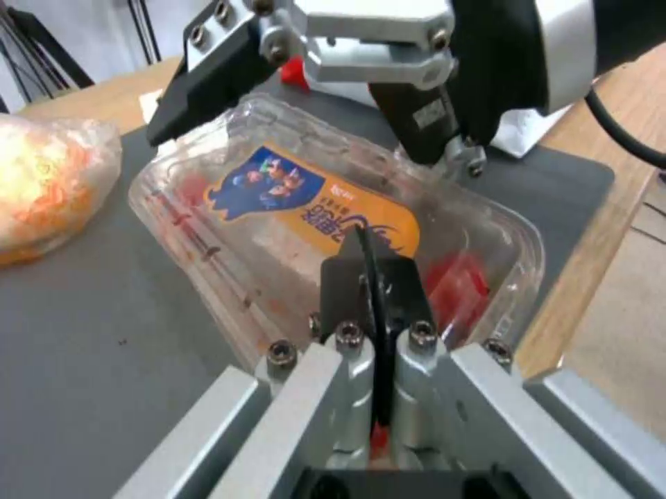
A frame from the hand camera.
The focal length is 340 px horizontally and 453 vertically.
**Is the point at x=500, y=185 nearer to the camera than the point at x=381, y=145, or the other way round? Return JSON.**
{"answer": "point at x=500, y=185"}

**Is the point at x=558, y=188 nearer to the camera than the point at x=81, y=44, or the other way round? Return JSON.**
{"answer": "point at x=558, y=188"}

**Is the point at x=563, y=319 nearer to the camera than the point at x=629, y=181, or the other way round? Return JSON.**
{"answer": "point at x=563, y=319"}

